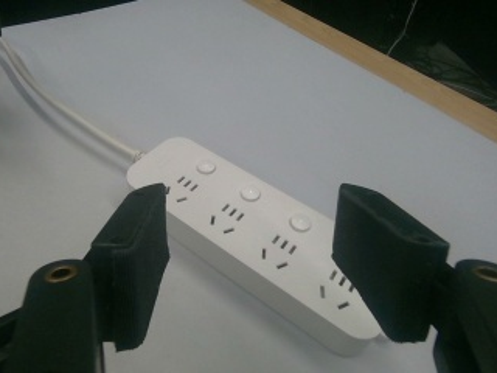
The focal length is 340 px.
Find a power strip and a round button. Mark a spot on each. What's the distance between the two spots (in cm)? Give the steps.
Power strip: at (257, 233), depth ≈ 22.8 cm
Round button: at (300, 221), depth ≈ 23.4 cm
Difference across the image ≈ 3.2 cm
Depth difference = 23.4 - 22.8 = 0.6 cm
Total distance = √(difference across the image² + depth difference²) = √(3.2² + 0.6²) = 3.3 cm
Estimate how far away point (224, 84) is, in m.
0.399
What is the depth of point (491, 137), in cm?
37.5
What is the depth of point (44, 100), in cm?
36.4
